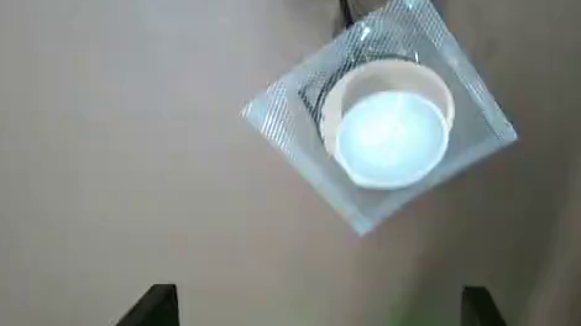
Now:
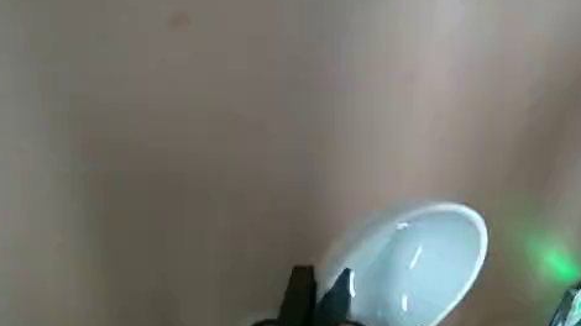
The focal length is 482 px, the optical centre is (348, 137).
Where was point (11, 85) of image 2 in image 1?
[545, 43]
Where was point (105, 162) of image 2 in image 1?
[572, 109]
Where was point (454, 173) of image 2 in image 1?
out of view
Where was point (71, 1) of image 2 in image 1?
out of view
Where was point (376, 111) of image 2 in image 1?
out of view
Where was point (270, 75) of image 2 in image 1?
out of view
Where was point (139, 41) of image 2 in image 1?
out of view
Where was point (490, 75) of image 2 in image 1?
out of view
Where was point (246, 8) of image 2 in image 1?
out of view
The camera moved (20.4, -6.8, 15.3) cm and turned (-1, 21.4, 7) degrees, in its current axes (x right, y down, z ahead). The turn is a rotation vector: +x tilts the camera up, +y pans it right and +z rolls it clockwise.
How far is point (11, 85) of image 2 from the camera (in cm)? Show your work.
Same point in image 1: (545, 43)
Lens distortion: small
Corrected for the turn = (545, 43) rotated by (1, -21.4, -7) degrees = (343, 30)
Shift in x = 343 - 11 = 332 px
Pixels from centre = 343 - 348 = -5 px
Depth = (focal length * move right - pixels from centre * move ahead) / shift = (482 * 20.4 - (-5) * 15.3) / 332 = (9832.8 - (-76.5)) / 332 = 9909.3 / 332 = 29.8 cm
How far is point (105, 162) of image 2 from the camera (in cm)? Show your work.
Same point in image 1: (572, 109)
Lens distortion: small
Corrected for the turn = (572, 109) rotated by (1, -21.4, -7) degrees = (373, 89)
Shift in x = 373 - 105 = 268 px
Pixels from centre = 373 - 348 = 25 px
Depth = (focal length * move right - pixels from centre * move ahead) / shift = (482 * 20.4 - 25 * 15.3) / 268 = (9832.8 - 382.5) / 268 = 9450.3 / 268 = 35.3 cm
